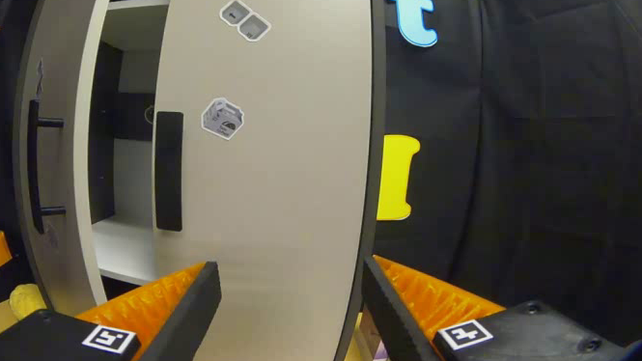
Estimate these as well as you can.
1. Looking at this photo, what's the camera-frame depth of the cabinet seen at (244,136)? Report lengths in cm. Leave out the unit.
31
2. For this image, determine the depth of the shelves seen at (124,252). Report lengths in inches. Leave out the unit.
17
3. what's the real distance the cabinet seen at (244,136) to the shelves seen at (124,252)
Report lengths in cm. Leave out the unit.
35
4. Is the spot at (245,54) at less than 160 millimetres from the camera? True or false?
false
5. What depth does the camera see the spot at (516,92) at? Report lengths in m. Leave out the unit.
0.87
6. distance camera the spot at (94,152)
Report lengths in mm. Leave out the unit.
493
